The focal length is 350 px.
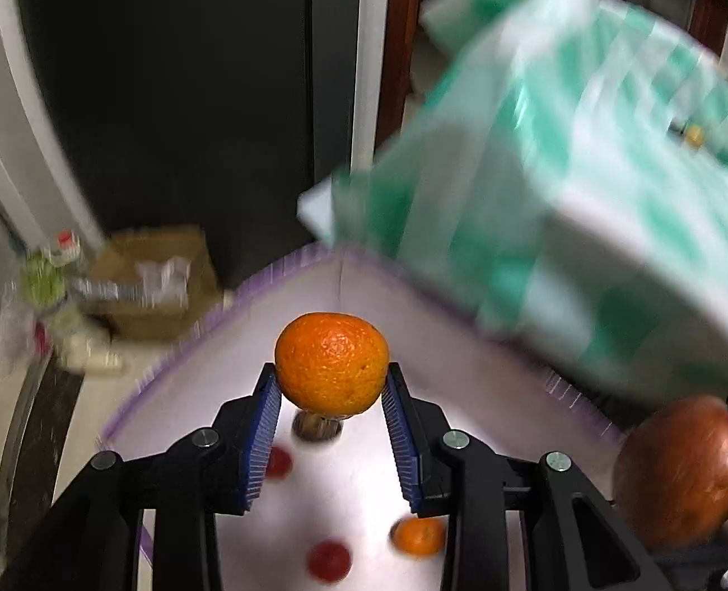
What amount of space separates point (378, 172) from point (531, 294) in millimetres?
161

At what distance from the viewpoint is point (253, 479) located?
6.9 centimetres

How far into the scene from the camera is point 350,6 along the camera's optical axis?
0.356 meters

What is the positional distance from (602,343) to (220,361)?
24.8 cm

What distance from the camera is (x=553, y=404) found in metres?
0.202

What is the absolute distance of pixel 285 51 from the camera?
396 millimetres

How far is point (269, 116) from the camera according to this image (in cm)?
48.2

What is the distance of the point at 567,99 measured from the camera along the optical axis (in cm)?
18.3

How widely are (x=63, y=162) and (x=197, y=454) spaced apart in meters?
0.821

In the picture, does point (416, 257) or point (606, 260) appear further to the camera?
point (416, 257)

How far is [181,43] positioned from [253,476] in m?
0.573

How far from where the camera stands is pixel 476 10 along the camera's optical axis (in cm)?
26.1

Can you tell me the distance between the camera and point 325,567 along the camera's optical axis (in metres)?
0.195

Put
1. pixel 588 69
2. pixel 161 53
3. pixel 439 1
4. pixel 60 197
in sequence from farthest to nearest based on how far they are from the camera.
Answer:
pixel 60 197 > pixel 161 53 > pixel 439 1 > pixel 588 69

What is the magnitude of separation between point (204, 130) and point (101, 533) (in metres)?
0.602

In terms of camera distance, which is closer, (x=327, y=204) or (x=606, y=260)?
(x=606, y=260)

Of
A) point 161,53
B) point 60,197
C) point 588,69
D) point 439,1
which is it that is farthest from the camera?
point 60,197

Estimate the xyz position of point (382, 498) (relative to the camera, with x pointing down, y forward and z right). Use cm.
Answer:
(15.8, 23.5, 1.7)

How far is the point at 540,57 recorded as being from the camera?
0.161 metres

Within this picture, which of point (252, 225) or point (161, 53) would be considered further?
point (252, 225)

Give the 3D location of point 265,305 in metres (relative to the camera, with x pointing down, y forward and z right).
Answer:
(0.007, 0.235, -0.069)

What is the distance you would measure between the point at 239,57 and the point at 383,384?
511mm

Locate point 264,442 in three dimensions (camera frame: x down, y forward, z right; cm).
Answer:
(4.1, 8.6, -2.7)
